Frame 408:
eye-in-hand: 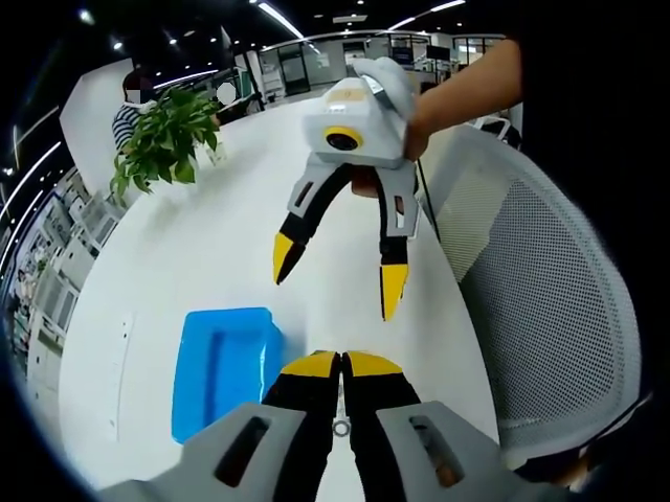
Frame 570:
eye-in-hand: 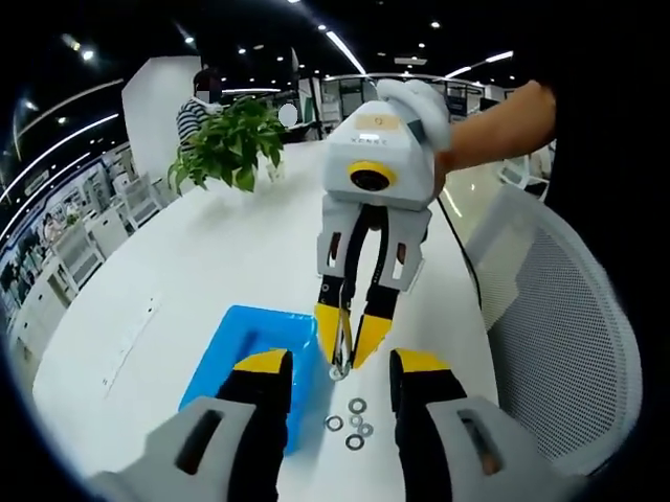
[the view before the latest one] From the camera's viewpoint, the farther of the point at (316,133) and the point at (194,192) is the point at (194,192).
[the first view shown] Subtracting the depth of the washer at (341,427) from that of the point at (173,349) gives 7.2 cm.
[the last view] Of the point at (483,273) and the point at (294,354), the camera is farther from the point at (483,273).
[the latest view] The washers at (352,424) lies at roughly 17.8 cm from the camera.
